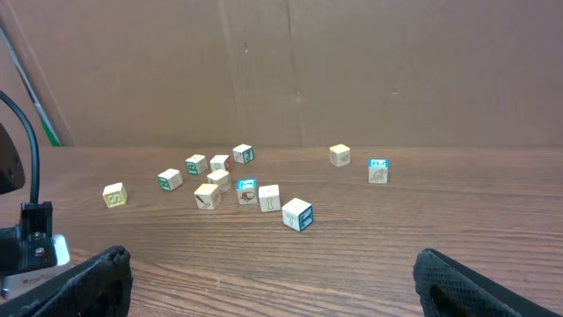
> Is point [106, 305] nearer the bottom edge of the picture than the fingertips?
yes
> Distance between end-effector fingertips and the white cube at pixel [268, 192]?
0.343 metres
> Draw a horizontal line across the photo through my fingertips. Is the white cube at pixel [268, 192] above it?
yes
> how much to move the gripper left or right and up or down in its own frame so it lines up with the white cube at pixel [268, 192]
0.018 metres to the left, 0.159 metres down
